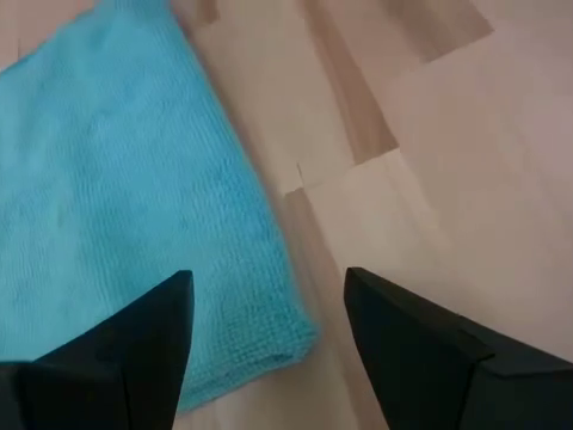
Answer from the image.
1. Does the end effector need a leftward or rightward shift to align with the blue towel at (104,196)?
left
2. Please tell me how far I should go up or down in the gripper frame to center on the blue towel. Report lengths in centimeters.
0.5 up
3. 5 cm forward along the gripper axis — would that still leave it short of the blue towel?
Yes
